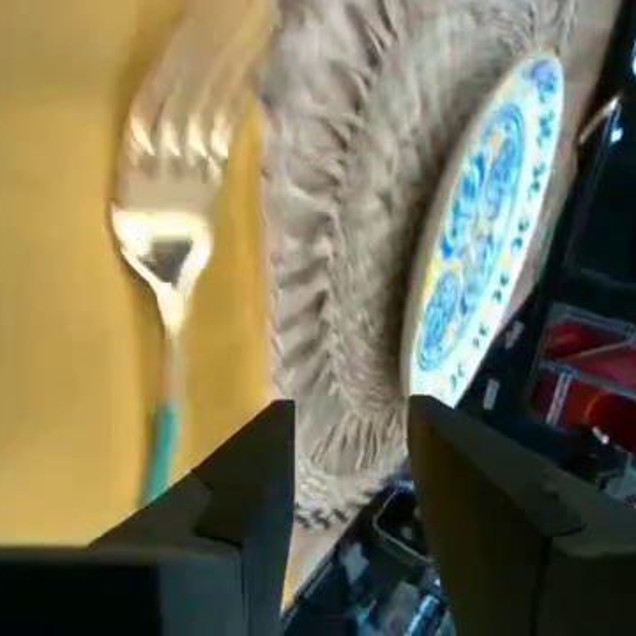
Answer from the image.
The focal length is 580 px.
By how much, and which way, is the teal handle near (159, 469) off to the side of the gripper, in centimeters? 4.9cm to the left
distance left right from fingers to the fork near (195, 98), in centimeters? 3.4cm to the left
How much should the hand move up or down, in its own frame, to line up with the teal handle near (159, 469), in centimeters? 3.3cm down
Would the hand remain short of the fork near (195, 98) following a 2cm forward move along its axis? yes
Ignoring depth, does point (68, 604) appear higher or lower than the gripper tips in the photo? lower
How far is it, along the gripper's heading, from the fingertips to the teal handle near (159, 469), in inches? approx. 1.3in
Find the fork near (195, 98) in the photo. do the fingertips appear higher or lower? lower
